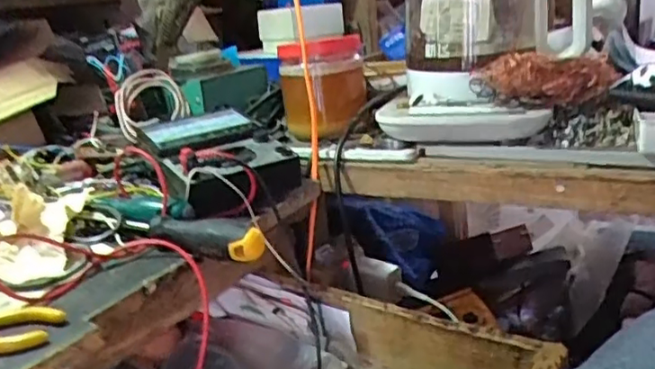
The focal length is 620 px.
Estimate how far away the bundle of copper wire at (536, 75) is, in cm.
58.7
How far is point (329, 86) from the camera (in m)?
0.632
